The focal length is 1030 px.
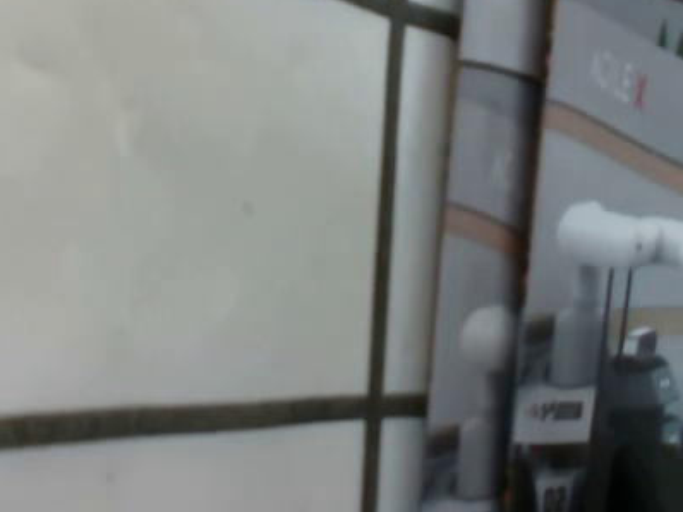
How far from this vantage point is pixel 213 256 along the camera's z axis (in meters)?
0.15

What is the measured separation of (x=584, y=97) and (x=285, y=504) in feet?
0.29

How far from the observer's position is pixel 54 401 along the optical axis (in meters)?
0.14

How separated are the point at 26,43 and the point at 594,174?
0.11 meters

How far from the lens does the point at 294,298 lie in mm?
167

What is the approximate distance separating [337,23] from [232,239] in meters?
0.04

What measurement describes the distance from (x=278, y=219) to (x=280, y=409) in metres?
0.03

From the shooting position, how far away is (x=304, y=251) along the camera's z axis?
0.553 feet

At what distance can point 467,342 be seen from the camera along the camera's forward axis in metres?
0.18

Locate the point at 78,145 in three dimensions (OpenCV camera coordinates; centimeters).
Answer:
(-3.5, -1.5, 13.7)

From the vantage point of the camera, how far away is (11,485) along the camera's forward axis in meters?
0.13

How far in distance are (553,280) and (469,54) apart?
0.04 meters

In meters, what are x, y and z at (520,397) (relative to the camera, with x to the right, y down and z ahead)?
(0.031, 0.025, 0.184)

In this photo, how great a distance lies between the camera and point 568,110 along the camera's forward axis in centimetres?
18.8

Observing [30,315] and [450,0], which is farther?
[450,0]

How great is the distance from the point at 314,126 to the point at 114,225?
43 mm

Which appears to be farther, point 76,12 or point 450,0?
point 450,0

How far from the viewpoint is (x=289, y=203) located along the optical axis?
16.5 centimetres

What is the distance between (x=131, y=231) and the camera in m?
0.14

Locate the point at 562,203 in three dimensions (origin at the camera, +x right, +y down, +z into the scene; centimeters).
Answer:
(3.9, -0.9, 18.9)
